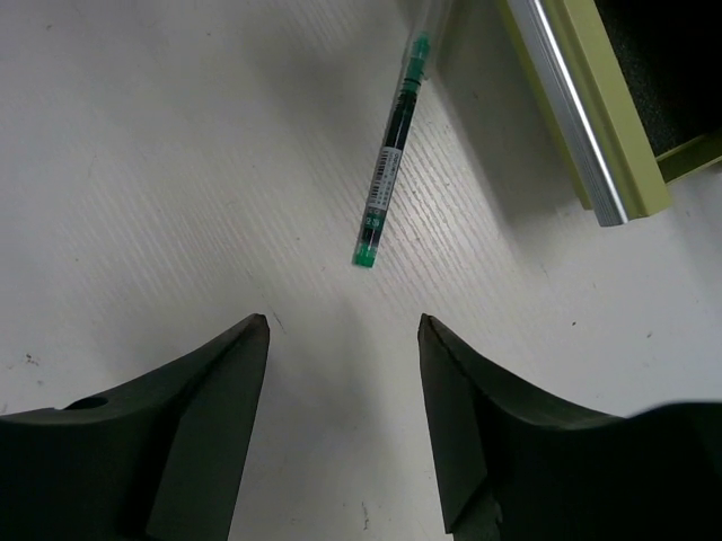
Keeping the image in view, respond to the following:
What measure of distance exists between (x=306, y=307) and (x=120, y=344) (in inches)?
3.65

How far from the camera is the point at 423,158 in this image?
0.723ft

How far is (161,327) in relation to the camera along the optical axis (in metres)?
0.216

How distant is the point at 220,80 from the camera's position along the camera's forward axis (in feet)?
0.688

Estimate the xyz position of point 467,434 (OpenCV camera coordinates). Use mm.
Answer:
(21, 32, 88)

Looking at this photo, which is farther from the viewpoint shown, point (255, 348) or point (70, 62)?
point (70, 62)

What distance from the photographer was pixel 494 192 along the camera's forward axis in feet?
0.738

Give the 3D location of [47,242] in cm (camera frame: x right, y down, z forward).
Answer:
(-15.0, -1.6, 20.9)

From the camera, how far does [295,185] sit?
21.6cm

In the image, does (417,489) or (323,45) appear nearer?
(323,45)

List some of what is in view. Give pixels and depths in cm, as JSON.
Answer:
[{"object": "white bench", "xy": [159, 158], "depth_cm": 21.0}]

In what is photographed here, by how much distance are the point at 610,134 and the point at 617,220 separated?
0.101 feet

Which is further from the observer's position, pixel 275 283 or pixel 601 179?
pixel 275 283

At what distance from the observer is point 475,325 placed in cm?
22.9

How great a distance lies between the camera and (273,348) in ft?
0.726

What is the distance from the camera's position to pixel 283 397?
0.224m

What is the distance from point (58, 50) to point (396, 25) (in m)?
0.159

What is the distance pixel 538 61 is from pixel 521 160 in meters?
0.071
